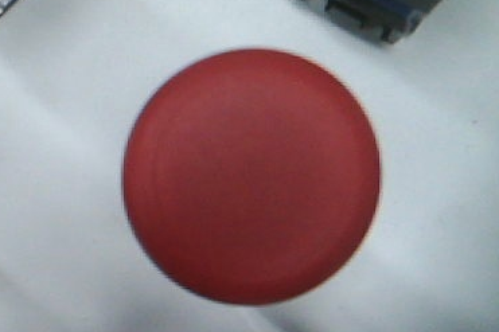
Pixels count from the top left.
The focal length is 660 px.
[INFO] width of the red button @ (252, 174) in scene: 0.038 m
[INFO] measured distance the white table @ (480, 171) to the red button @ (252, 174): 0.099 m
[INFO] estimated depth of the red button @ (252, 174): 0.096 m
